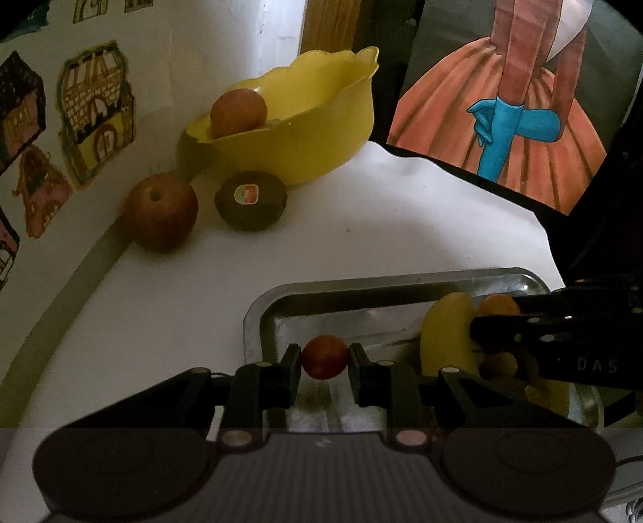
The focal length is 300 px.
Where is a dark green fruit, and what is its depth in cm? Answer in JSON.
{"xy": [251, 200], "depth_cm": 24.1}
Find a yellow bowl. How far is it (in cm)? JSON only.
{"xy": [295, 144], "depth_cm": 23.7}
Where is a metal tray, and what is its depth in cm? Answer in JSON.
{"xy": [378, 313], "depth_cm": 23.3}
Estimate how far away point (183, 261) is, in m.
0.238
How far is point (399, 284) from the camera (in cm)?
23.6
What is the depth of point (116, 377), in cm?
16.3
